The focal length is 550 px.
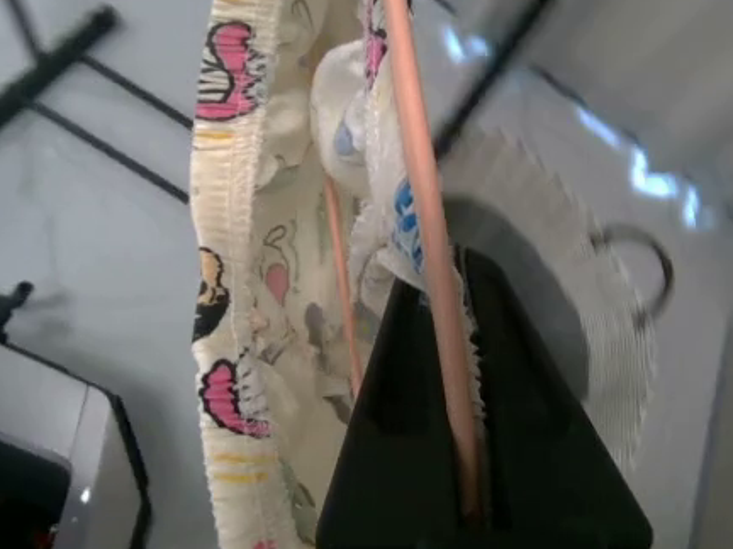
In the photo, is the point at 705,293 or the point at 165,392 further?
the point at 705,293

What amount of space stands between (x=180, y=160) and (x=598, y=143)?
105.4 centimetres

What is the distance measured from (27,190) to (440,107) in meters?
0.894

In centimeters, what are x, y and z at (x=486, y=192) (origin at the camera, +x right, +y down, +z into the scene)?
(20.1, -13.7, 90.9)

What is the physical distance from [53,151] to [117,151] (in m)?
0.111

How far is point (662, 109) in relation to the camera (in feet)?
4.368

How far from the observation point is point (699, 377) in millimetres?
1307

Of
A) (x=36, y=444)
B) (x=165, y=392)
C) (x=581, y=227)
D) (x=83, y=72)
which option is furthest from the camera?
(x=83, y=72)

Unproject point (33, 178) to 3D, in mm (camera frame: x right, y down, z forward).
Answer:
(-609, -176, 1044)

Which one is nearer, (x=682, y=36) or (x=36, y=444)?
(x=36, y=444)

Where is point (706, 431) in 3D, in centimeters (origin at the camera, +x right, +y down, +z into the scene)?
(82.0, 37.8, 126.2)

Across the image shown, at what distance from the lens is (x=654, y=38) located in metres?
1.193

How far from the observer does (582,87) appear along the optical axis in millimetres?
1415

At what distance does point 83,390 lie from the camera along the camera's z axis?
2.378ft

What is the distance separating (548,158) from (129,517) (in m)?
1.194

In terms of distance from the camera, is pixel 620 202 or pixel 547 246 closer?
pixel 547 246

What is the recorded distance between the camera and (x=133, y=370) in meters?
0.987

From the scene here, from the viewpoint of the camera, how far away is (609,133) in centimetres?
146.5

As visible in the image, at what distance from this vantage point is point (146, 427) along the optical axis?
96.4 cm

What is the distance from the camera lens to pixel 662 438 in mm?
1229

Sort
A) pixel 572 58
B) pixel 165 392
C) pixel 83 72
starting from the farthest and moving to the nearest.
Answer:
pixel 572 58, pixel 83 72, pixel 165 392

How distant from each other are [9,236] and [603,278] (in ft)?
3.311

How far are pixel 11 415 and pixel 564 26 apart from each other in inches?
52.53
